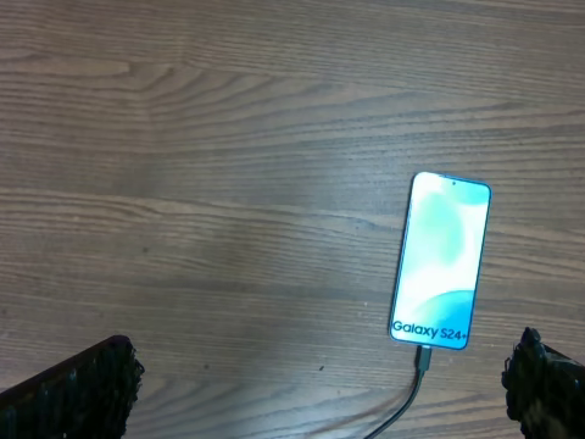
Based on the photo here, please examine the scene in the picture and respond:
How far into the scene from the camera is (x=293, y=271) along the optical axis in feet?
1.21

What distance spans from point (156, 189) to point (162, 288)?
9.0 centimetres

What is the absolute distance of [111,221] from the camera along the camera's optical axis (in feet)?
1.22

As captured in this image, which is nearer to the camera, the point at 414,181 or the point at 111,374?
the point at 111,374

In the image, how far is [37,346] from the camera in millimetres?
372

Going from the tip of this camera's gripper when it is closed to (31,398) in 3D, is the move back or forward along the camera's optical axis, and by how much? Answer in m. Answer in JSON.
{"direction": "back", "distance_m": 0.026}

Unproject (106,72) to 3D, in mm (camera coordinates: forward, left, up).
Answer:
(376, 168, 134)

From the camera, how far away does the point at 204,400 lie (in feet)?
1.20

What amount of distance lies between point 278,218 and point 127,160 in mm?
146

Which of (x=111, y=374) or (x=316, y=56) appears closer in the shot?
(x=111, y=374)

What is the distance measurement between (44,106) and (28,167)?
0.186 ft

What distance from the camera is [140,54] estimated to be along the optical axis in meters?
0.38

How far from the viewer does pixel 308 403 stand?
364mm

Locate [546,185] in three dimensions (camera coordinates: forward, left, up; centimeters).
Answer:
(36.4, -24.9, 3.3)

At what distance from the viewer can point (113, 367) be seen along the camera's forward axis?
0.298 feet

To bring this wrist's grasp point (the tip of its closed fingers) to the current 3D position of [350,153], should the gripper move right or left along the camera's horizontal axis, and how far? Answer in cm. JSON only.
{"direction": "right", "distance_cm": 4.7}

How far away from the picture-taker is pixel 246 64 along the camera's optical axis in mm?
373

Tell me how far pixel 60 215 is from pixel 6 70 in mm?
139

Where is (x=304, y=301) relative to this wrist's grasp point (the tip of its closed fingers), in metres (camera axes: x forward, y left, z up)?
(0.272, -0.003, -0.042)

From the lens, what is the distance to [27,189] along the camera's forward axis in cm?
37.5

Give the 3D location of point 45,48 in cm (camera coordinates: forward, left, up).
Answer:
(37.8, 22.2, 15.5)

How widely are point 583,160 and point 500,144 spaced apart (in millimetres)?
87

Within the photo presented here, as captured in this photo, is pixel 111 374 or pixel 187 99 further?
pixel 187 99

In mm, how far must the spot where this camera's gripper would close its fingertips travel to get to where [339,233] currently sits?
275

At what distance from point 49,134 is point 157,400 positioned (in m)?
0.26
